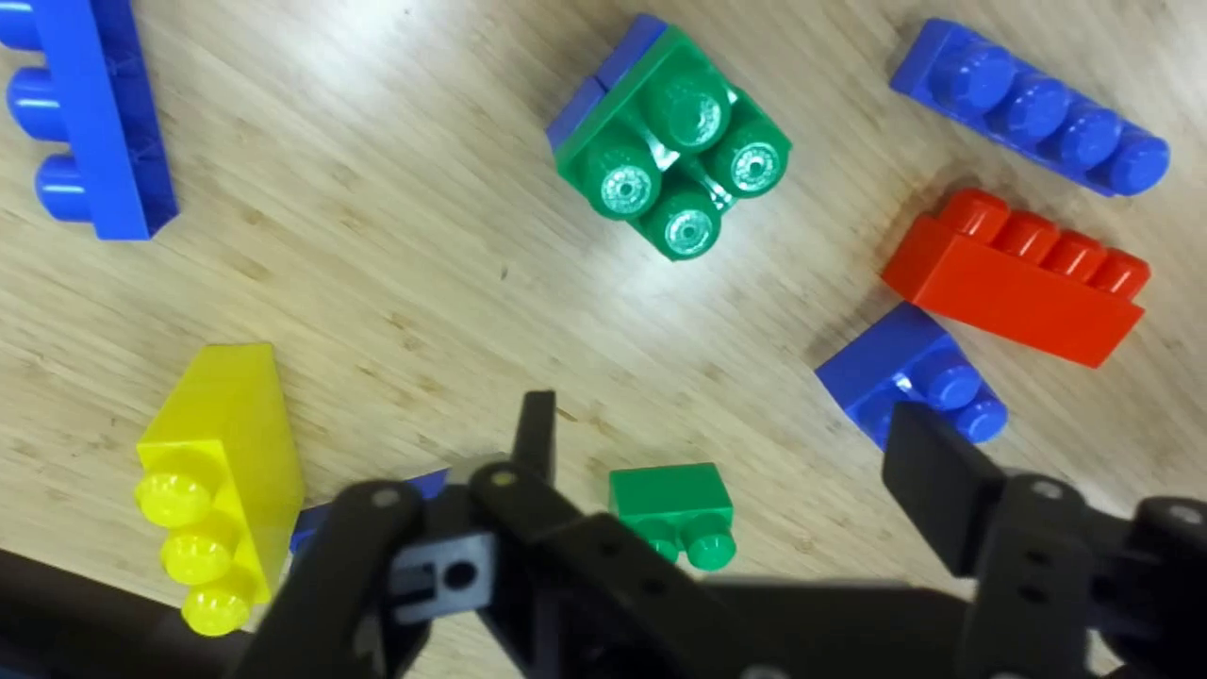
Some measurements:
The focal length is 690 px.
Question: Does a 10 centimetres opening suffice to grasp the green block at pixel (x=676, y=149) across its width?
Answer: Yes.

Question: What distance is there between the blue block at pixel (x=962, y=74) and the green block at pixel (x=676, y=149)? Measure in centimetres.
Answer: Somewhere around 13.4 centimetres.

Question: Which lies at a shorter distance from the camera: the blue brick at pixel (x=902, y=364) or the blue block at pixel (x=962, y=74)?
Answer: The blue block sits closer.

